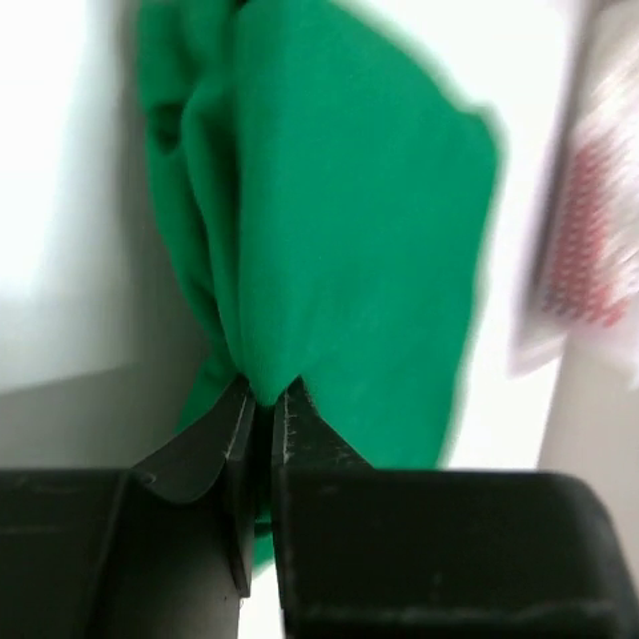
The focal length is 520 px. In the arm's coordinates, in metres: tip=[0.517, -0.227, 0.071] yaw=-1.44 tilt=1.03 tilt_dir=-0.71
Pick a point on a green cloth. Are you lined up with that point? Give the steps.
Green cloth: pixel (321, 179)
Spot straight below the gripper: (159, 347)
Error right in the picture ≈ 0.052 m
Error up in the picture ≈ 0.056 m
Picture right, in the arm's axes = (cos(yaw), sin(yaw)) = (cos(-1.44), sin(-1.44)) = (0.130, -0.991)
Picture up, in the arm's axes = (-sin(yaw), cos(yaw)) = (0.991, 0.130)
Move = error right · picture right + error up · picture up = 0.052 · (0.130, -0.991) + 0.056 · (0.991, 0.130) = (0.062, -0.044) m
Target = tip + move = (0.517, -0.227) + (0.062, -0.044) = (0.579, -0.271) m
Length of the move = √(0.062² + (-0.044)²) = 0.076 m
Lined up (within 0.02 m)? 0.076 ≥ 0.02, so no
